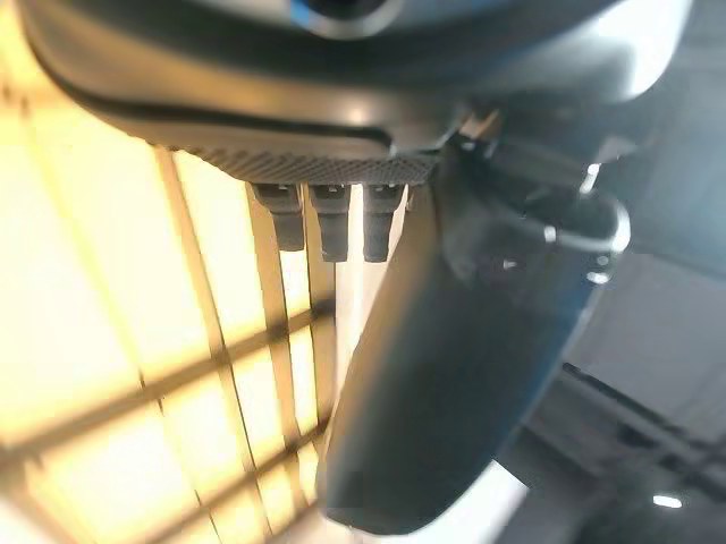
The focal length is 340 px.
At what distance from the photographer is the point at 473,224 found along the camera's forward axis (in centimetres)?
5.5

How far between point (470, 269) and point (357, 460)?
0.047 metres

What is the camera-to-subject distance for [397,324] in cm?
6.3

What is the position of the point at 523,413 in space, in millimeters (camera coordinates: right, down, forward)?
(27, 24, 64)

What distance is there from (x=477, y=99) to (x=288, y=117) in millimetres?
27

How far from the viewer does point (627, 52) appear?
4.3 centimetres

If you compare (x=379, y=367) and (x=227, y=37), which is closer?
(x=227, y=37)

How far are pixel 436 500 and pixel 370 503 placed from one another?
14mm

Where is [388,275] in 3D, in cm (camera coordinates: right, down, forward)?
(0.2, -0.2, 6.7)

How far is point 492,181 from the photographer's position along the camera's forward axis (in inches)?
2.14

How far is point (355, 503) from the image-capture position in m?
0.076

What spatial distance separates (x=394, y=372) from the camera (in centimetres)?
6.5

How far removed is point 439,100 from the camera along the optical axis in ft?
0.159

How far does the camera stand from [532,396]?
63 millimetres

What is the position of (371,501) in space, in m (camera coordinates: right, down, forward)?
(-0.002, 0.047, 0.076)

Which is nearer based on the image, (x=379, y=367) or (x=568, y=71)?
(x=568, y=71)

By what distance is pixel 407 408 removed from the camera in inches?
2.60

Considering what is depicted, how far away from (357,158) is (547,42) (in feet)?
0.106

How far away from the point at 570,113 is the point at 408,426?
0.059 m

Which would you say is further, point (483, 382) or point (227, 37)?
point (483, 382)

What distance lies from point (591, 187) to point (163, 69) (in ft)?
0.205
